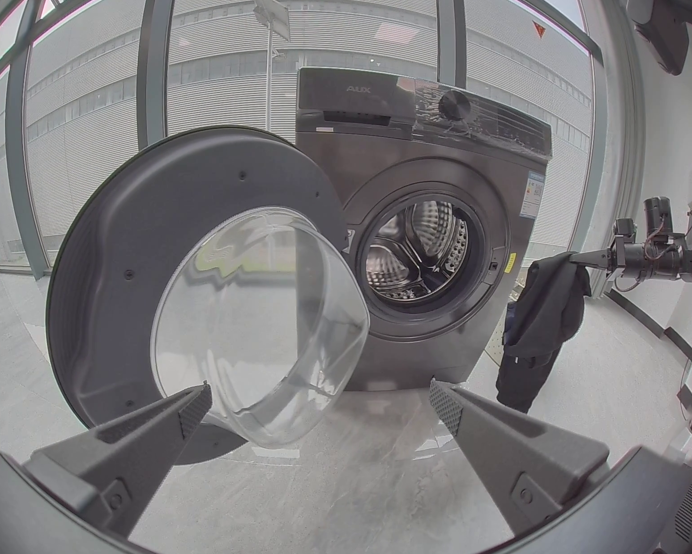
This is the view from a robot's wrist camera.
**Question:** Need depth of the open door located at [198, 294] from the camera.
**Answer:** about 18.2 cm

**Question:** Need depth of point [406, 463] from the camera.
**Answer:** about 52.2 cm

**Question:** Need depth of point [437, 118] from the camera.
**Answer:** about 36.7 cm

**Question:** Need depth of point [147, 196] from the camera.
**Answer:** about 12.0 cm

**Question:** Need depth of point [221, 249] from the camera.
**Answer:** about 19.1 cm

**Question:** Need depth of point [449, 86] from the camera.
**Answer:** about 34.5 cm

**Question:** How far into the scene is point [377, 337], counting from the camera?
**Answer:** about 60.3 cm

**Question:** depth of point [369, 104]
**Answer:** about 34.7 cm

